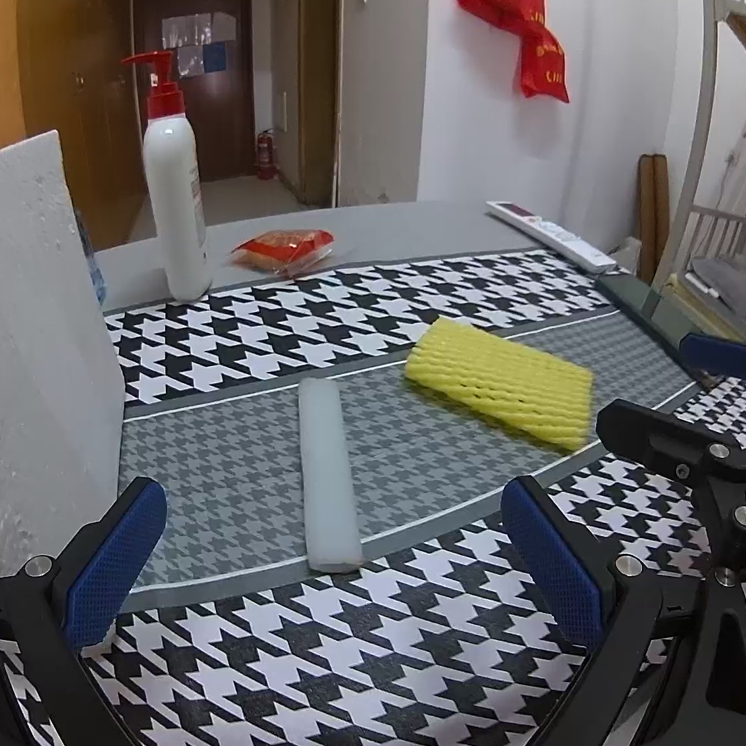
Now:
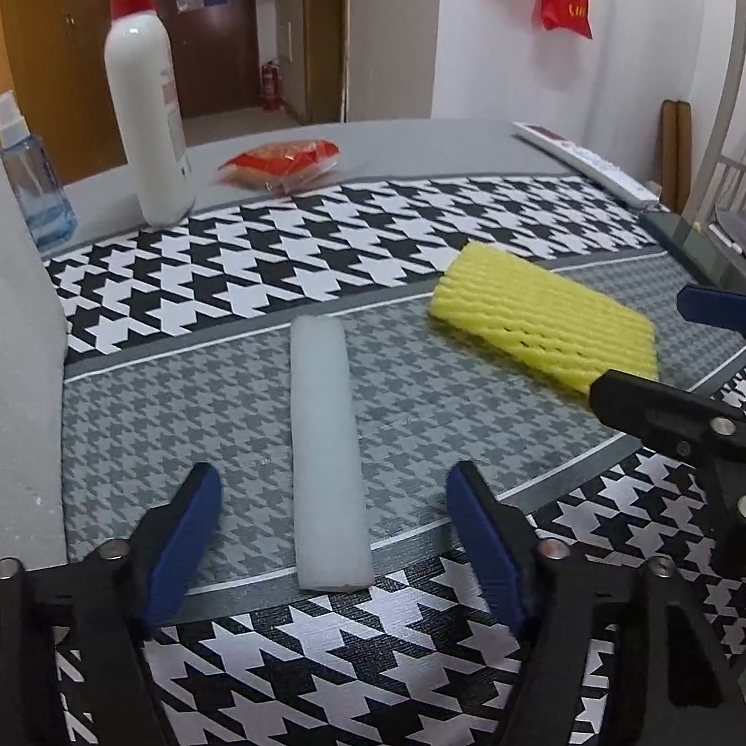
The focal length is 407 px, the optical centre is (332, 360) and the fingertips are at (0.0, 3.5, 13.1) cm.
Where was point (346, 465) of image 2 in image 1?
[341, 485]
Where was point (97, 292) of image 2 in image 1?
[135, 354]
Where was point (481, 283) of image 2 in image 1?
[444, 351]
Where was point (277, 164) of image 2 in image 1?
[282, 252]
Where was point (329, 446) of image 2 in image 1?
[328, 471]
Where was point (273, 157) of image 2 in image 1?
[279, 244]
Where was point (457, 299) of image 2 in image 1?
[425, 364]
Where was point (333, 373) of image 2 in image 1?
[331, 420]
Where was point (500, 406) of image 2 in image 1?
[458, 443]
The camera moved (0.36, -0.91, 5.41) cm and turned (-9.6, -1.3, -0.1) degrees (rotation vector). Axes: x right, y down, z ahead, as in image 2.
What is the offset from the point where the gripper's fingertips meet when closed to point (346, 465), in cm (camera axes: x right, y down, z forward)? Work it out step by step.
Match in image 1: (341, 485)
Lens distortion: small
With the camera's turn undone = (341, 485) rotated by (9.6, 1.3, 0.1) degrees = (350, 413)
Parallax in y = 413 − 465 = -52 px
Pixels from centre = 413 − 360 = 53 px
Depth = (focal length × move down − pixels from centre × move ahead) / parallax = (407 × (-0.91) − 53 × 5.41) / (-52) = (-370.37 − 286.73) / (-52) = -657.1 / (-52) = 12.6 cm
Right of the camera = (x − centre x) × depth / focal length = (346 − 332) × 12.6 / 407 = 0.4 cm
Down from the camera = (y − centre y) × depth / focal length = (465 − 360) × 12.6 / 407 = 3.3 cm
From the fingertips = (right, down, depth) − fingertips = (0.4, 3.3, 12.6) − (0.0, 3.5, 13.1) = (0.4, -0.2, -0.5) cm
Would the fingertips close on that exact spot? yes
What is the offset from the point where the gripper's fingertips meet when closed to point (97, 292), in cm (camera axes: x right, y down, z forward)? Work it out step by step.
Match in image 1: (135, 354)
Lens distortion: too large to triangulate
Depth by eye ≈ 20.3 cm
Right of the camera ≈ -13.5 cm
Down from the camera ≈ -3.9 cm
From the fingertips = (right, down, depth) − fingertips = (-13.5, -3.9, 20.3) − (0.0, 3.5, 13.1) = (-13.5, -7.4, 7.2) cm
Would the fingertips close on that exact spot? no
